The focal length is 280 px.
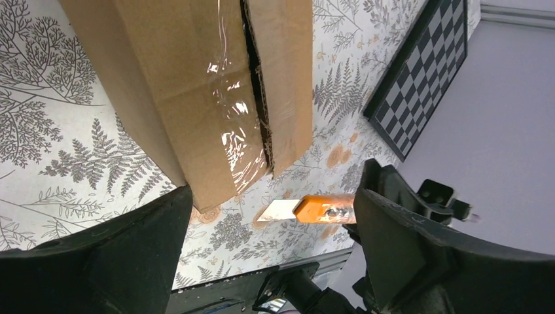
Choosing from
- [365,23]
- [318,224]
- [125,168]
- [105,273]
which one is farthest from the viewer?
[318,224]

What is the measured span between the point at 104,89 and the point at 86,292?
0.593 ft

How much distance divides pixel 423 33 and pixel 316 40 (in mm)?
261

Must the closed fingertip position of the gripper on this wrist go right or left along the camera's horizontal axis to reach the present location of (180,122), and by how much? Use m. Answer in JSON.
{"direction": "left", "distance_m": 0.041}

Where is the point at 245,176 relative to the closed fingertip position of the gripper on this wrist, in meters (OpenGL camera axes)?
(-0.018, 0.009, -0.019)

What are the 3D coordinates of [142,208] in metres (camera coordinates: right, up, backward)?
(-0.055, -0.019, -0.113)

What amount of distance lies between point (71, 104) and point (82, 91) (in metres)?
0.012

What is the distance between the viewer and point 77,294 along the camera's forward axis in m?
0.063

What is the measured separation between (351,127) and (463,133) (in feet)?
1.379

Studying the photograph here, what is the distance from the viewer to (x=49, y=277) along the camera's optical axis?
0.183ft

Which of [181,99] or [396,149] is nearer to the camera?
[181,99]

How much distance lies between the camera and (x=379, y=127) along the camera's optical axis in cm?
53.1

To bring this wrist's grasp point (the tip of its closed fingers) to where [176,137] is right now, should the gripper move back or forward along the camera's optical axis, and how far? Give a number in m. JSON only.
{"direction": "back", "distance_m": 0.024}

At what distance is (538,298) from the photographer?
49mm

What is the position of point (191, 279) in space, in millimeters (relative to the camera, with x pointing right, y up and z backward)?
(-117, -160, -376)

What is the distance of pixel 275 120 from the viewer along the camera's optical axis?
0.162 meters

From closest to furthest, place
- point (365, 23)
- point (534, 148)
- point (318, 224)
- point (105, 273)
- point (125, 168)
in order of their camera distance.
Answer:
point (105, 273), point (125, 168), point (365, 23), point (318, 224), point (534, 148)

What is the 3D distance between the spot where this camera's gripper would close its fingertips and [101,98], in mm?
155

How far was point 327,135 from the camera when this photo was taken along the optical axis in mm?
452

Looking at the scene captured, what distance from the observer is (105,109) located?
211mm

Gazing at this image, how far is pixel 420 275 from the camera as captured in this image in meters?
0.082

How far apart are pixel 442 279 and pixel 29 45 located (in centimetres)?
23.6

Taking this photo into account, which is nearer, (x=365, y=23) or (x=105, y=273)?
(x=105, y=273)

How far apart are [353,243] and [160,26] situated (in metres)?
0.824

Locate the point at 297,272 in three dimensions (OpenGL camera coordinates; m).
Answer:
(0.039, -0.238, -0.594)

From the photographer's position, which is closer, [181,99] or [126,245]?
[126,245]

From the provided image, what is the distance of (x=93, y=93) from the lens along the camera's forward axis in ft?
0.658
